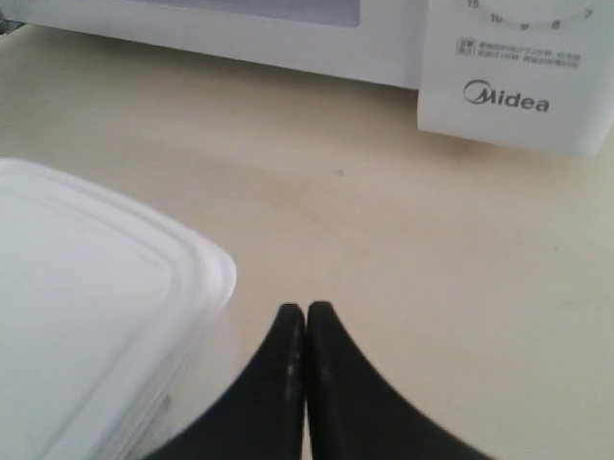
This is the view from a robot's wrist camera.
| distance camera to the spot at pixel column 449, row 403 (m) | 0.175 |
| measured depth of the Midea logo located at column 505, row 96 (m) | 0.208 |
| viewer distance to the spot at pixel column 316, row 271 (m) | 0.218 |
